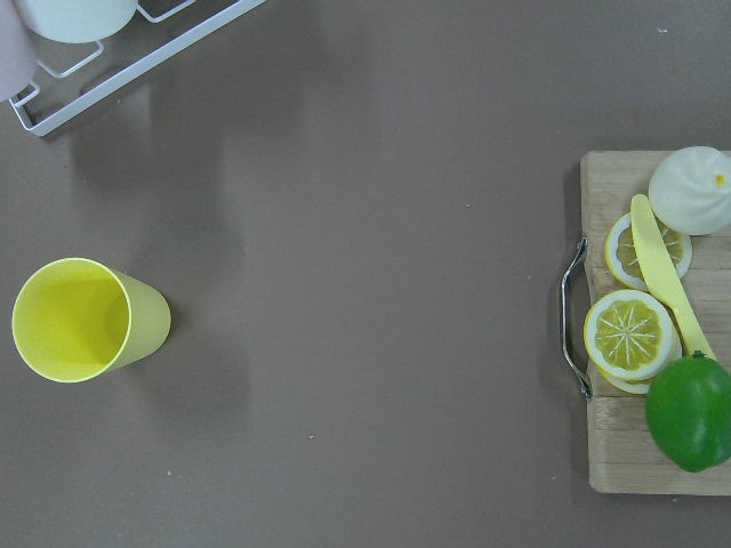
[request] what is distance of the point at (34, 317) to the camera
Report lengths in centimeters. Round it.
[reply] 34
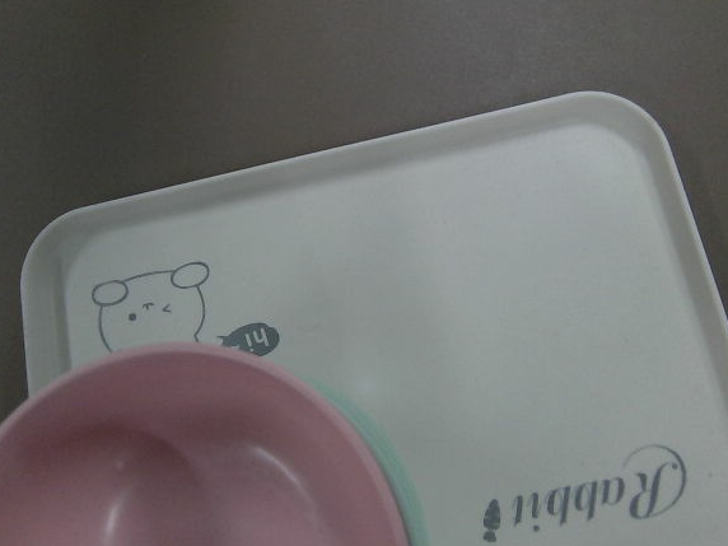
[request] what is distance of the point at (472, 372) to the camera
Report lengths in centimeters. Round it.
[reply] 26
